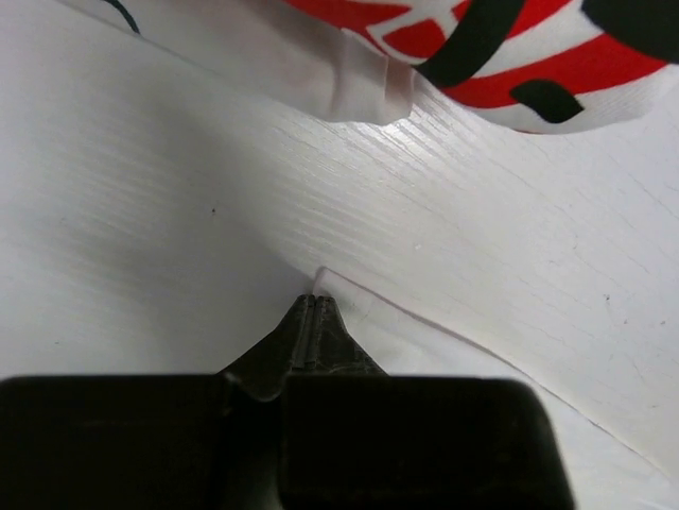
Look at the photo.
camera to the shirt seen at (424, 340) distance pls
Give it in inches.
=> It's roughly 6.5 inches from the lens.
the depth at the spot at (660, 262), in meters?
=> Maybe 0.168 meters.
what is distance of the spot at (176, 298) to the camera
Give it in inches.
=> The camera is 5.6 inches from the spot at (176, 298).
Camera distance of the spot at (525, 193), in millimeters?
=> The spot at (525, 193) sits about 144 millimeters away.
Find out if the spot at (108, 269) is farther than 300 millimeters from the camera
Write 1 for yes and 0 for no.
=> 0
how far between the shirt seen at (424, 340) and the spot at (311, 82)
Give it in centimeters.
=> The distance is about 10.7 centimeters.
